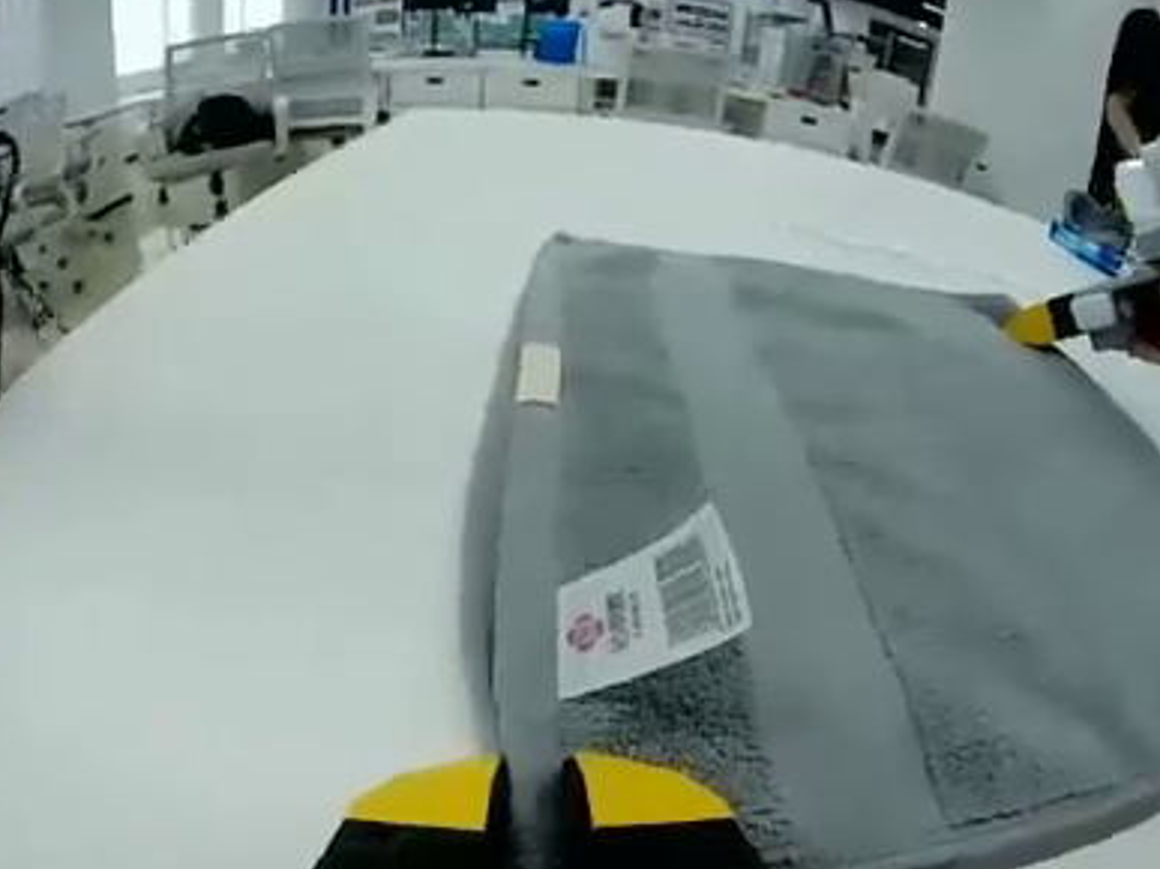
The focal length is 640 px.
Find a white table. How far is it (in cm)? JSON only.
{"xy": [166, 525], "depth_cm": 16.5}
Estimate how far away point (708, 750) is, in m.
0.12
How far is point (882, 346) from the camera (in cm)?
28.4
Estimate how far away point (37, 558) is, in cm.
14.6
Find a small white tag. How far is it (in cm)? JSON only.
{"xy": [541, 373], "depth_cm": 23.5}
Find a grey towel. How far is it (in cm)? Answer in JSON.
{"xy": [888, 525], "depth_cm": 18.1}
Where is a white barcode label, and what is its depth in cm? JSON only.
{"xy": [651, 600], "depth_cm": 14.3}
